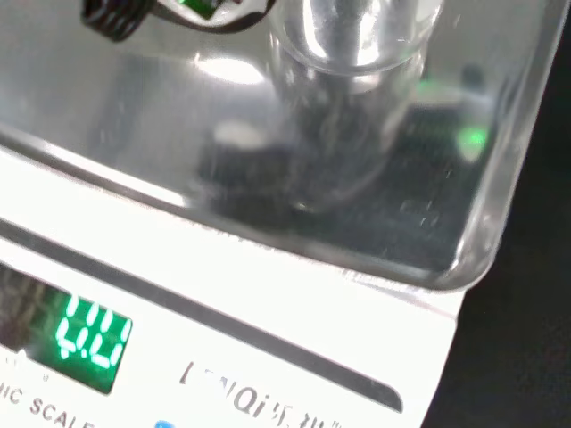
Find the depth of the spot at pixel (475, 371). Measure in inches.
7.6

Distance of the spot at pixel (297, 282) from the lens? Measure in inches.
6.1

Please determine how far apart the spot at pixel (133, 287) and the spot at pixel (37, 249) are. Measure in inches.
1.3

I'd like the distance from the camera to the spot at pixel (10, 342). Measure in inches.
6.7

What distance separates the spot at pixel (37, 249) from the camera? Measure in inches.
6.6

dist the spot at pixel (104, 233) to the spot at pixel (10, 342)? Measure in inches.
1.8

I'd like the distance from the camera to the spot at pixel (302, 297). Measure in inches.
6.1

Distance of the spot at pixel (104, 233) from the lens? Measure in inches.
6.5

